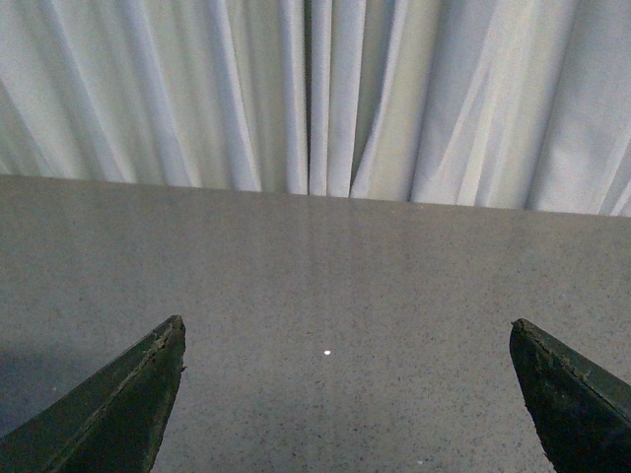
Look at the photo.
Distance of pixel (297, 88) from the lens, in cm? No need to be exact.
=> That's 58 centimeters.
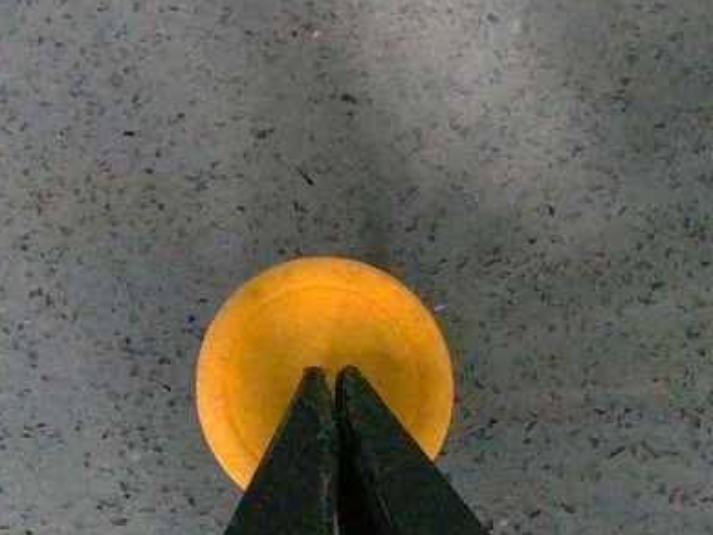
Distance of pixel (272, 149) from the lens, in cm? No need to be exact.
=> That's 19 centimeters.
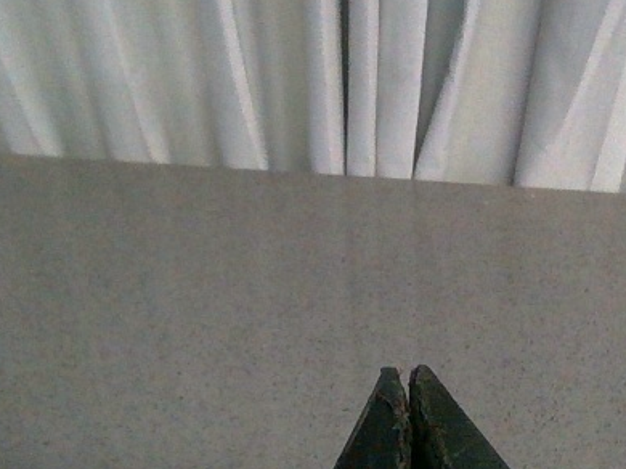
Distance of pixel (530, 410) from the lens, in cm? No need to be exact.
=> That's 39 centimeters.
